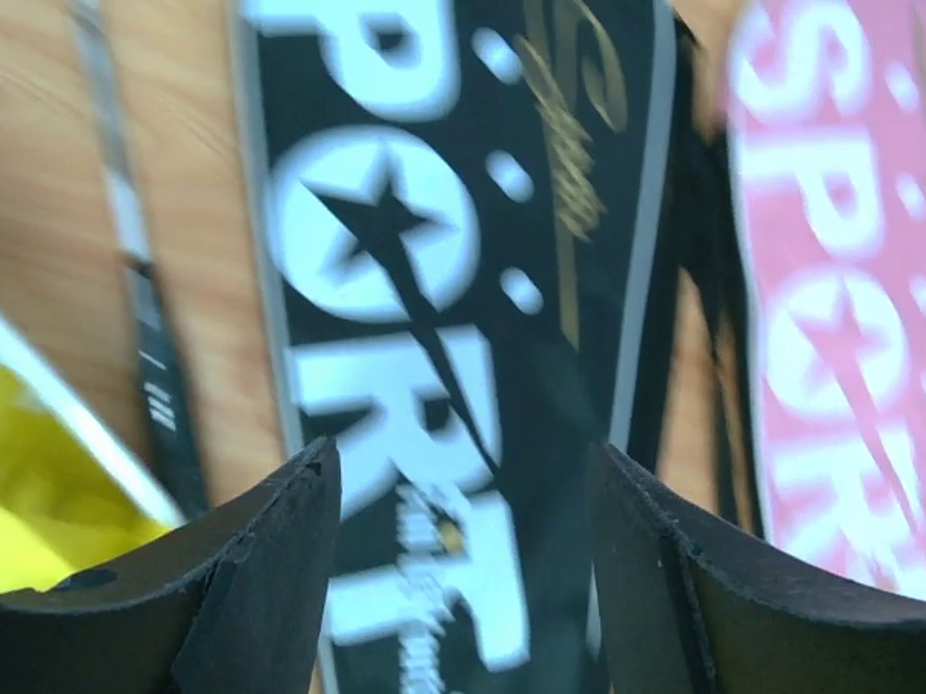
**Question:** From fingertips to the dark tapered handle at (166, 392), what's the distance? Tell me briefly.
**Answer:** 0.235 m in a straight line.

